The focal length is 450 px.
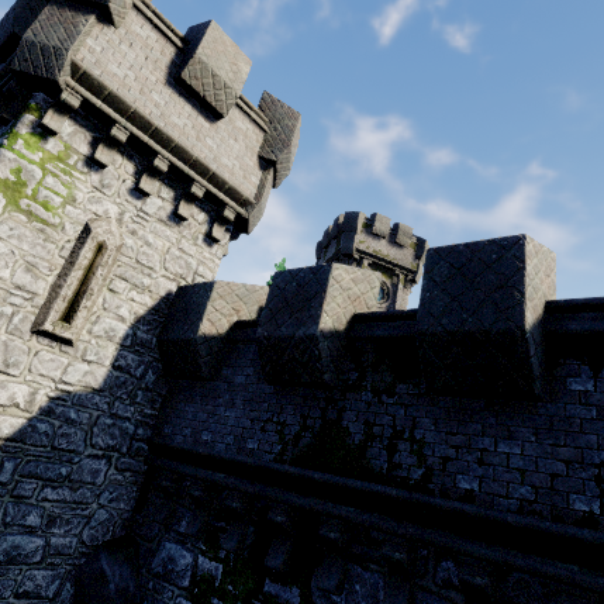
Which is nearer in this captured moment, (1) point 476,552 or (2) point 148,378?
(1) point 476,552

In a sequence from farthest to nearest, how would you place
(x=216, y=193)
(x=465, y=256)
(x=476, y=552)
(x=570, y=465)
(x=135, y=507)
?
(x=216, y=193)
(x=135, y=507)
(x=465, y=256)
(x=476, y=552)
(x=570, y=465)

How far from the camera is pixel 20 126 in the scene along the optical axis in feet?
26.8

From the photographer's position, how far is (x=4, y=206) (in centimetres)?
795

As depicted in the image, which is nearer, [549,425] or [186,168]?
[549,425]

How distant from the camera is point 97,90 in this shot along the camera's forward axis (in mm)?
8711

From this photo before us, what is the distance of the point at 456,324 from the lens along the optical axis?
538cm

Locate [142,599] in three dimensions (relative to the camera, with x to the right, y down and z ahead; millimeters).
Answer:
(-2752, 5160, 8671)

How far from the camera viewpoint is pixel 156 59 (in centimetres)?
961

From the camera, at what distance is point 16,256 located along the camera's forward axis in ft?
26.4

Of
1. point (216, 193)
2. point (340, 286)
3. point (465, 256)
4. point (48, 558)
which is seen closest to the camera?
point (465, 256)

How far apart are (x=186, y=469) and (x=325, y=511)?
327 centimetres

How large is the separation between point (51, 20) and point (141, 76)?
1.73 m

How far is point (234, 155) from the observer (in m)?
11.1

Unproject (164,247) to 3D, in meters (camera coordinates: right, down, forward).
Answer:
(-3.02, -1.25, 10.12)

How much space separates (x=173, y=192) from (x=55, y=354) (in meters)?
4.16

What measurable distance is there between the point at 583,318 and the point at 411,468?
2.80 meters

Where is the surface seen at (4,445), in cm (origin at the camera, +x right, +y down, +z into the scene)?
(-474, 226, 789)

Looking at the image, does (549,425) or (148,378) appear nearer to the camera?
(549,425)

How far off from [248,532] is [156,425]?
10.2 feet

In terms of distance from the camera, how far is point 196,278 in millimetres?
10713

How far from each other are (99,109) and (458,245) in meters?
7.34

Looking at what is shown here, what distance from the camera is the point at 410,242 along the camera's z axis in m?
36.4
